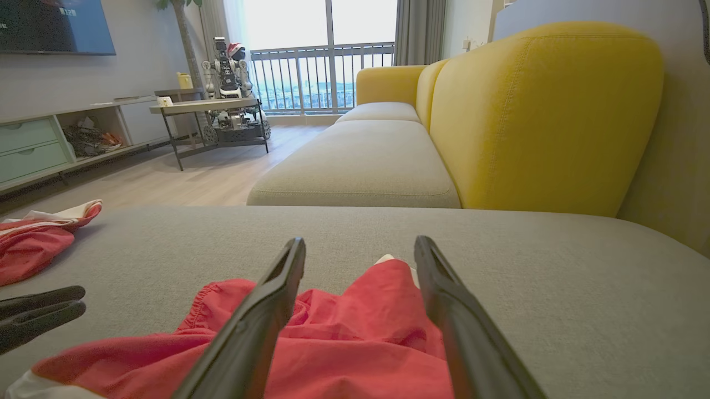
Relative to the camera, the balcony railing at pixel (321, 72) sits at a depth of 149.8 inches.
The vector from the balcony railing at pixel (321, 72) to the yellow backrest at pixel (543, 117) has a length of 153.2 inches.
The yellow backrest at pixel (543, 117) sits 20.0 inches from the camera.
Along the camera's viewing axis, the red garment at pixel (355, 344) is 7.1 inches out.
The range from the camera to the point at (483, 346) is 2.4 inches.
From where the picture was taken, the point at (94, 236) is about 16.9 inches away.
The point at (432, 88) sits 61.4 inches from the camera.
In this image, the depth of the point at (654, 382) is roughly 7.7 inches.
